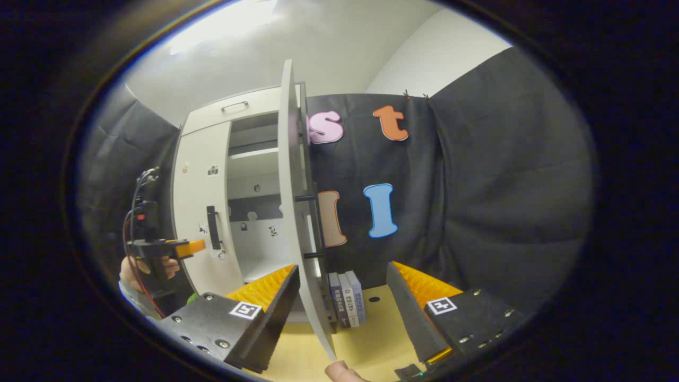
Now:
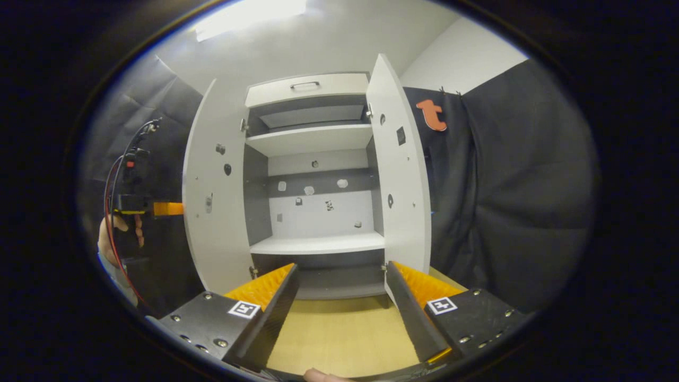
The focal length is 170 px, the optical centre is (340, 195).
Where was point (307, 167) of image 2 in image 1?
[250, 192]
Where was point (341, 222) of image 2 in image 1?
[287, 247]
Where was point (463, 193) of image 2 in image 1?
[429, 209]
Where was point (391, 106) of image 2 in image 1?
[285, 126]
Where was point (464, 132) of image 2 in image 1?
[430, 139]
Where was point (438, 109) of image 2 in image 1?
[399, 116]
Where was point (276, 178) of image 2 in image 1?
hidden
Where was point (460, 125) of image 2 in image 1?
[425, 132]
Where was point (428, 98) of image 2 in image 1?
[388, 104]
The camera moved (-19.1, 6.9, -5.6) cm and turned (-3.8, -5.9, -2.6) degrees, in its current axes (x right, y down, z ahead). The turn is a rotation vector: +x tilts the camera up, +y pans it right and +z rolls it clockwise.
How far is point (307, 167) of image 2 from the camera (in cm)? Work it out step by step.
In image 1: (250, 192)
Lens distortion: too large to triangulate
Depth by eye ≈ 83.2 cm
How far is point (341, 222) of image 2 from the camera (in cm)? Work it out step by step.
In image 1: (287, 247)
Lens distortion: too large to triangulate
Depth by eye ≈ 83.8 cm
